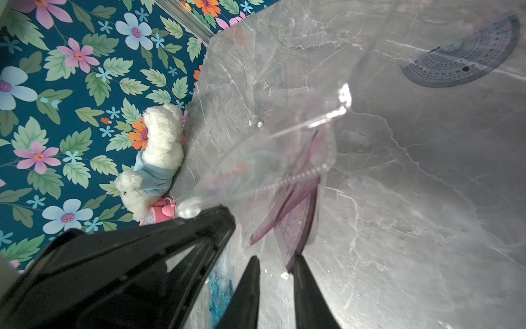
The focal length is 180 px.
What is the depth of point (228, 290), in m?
0.324
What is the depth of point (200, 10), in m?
0.583
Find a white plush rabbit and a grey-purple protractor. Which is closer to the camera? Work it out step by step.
White plush rabbit: at (154, 159), depth ≈ 46.7 cm
Grey-purple protractor: at (460, 56), depth ≈ 20.4 cm
Compare the depths: 20.4 < 46.7
Closer: grey-purple protractor
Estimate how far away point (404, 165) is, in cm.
21.3
